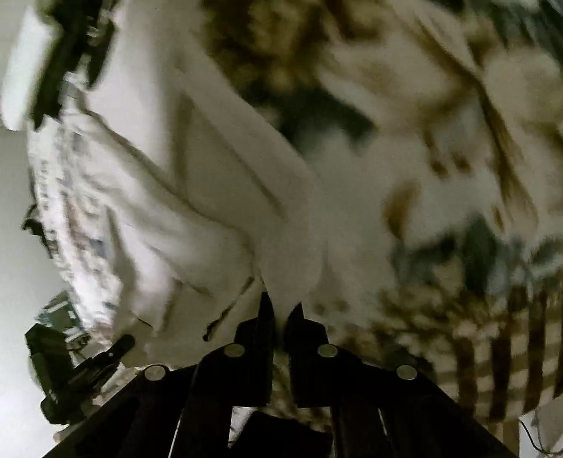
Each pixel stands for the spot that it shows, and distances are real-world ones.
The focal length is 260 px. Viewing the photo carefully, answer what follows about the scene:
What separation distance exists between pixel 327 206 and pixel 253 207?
0.033m

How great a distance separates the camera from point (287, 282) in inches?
4.33

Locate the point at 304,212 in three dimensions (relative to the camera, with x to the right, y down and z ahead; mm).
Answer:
(9, -7, 103)

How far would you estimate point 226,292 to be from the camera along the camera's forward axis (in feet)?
0.434

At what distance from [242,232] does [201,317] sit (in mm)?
65

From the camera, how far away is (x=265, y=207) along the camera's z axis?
0.111 meters

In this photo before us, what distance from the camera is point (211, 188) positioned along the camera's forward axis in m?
0.118

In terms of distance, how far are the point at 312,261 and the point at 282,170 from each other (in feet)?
0.127

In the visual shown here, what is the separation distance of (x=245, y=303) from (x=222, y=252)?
2.8 cm

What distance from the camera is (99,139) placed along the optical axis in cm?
12.9

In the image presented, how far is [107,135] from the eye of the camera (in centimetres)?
12.8

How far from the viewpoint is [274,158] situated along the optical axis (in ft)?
0.327

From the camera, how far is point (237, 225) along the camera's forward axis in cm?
12.1

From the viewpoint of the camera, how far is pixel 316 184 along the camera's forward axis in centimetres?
9.6

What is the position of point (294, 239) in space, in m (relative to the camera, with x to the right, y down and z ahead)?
(0.005, 0.004, 0.107)

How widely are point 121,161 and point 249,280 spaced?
10.2 centimetres

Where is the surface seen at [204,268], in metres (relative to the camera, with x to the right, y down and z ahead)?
(-0.041, 0.021, 0.133)
